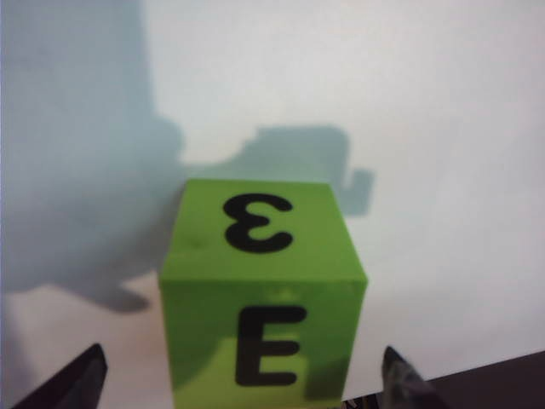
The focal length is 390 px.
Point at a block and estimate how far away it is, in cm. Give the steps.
Location: (264, 281)
Opposite edges: (161, 293), (363, 293)
Size in pixels = 363 - 161 = 202 px
Actual size ≈ 4.8 cm
Depth = focal length * actual size / size in pixels = 390 * 4.8 / 202 = 9.3 cm
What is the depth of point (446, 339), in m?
0.188
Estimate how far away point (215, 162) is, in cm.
13.1
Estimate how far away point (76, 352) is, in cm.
17.2
